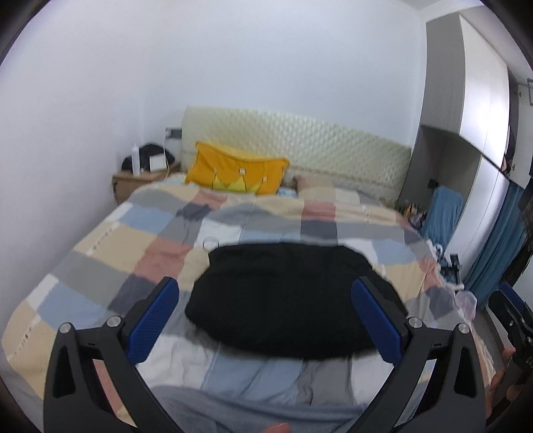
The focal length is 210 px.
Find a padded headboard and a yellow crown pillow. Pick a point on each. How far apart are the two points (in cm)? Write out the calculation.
Padded headboard: pixel (300, 147), depth ≈ 132.0 cm
Yellow crown pillow: pixel (237, 177), depth ≈ 124.0 cm
Difference in the image plane ≈ 47.4 cm
Depth difference = 132.0 - 124.0 = 8.0 cm
Distance = √(difference in the image plane² + depth difference²) = √(47.4² + 8.0²) = 48.1 cm
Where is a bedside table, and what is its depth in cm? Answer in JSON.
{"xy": [140, 180], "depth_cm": 118.4}
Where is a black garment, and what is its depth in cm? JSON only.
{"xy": [286, 296], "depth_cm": 40.4}
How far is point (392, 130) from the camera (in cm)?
124.4
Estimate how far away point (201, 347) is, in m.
0.391
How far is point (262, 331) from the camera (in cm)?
35.2
